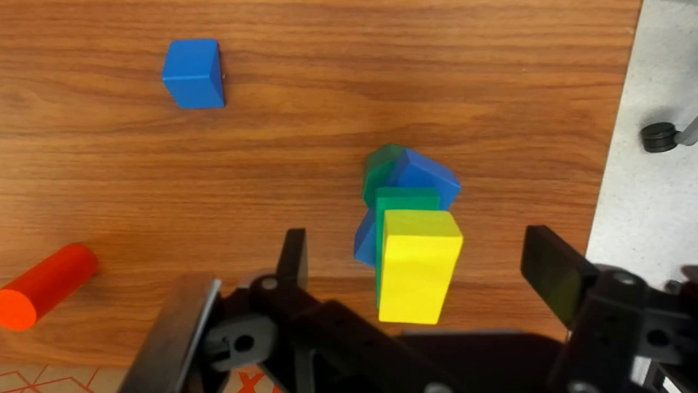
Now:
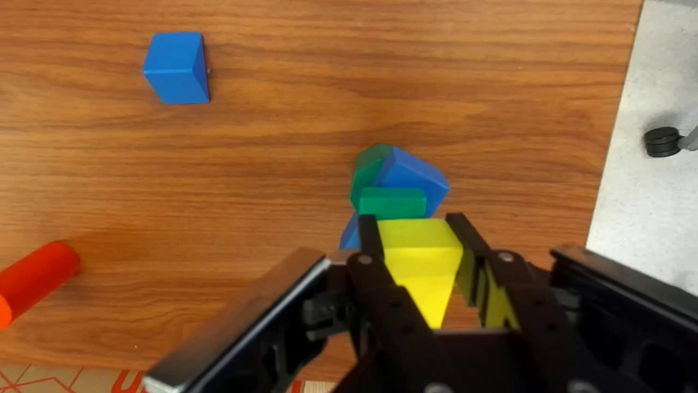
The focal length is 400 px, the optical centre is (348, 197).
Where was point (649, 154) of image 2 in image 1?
[646, 149]
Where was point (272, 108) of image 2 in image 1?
[286, 112]
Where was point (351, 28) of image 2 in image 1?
[362, 34]
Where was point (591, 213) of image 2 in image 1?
[593, 209]
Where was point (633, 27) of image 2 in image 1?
[632, 30]
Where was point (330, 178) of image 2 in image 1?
[341, 178]
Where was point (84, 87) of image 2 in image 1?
[103, 93]
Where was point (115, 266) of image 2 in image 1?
[132, 267]
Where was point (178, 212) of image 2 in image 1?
[193, 213]
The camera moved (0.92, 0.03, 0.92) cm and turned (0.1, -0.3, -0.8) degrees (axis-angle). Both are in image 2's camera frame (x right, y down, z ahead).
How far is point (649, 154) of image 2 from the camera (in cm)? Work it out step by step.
In image 1: (646, 149)
Lens distortion: small
Corrected for the turn = (646, 149) rotated by (-0.1, 0.3, 0.8) degrees = (650, 154)
Parallax in x = 650 - 649 = 1 px, too small to triangulate
Depth by eye ≈ 98.2 cm
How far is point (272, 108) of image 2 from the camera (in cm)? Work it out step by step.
In image 1: (286, 112)
Lens distortion: small
Corrected for the turn = (286, 112) rotated by (-0.1, 0.3, 0.8) degrees = (289, 112)
Parallax in x = 289 - 272 = 17 px
Pixels from centre = 289 - 348 = -59 px
Depth = (focal length · move right - pixels from centre · move ahead) / parallax = (400 · 0.92 - (-59) · 0.92) / 17 = (368 - (-54.28)) / 17 = 422.28 / 17 = 24.8 cm
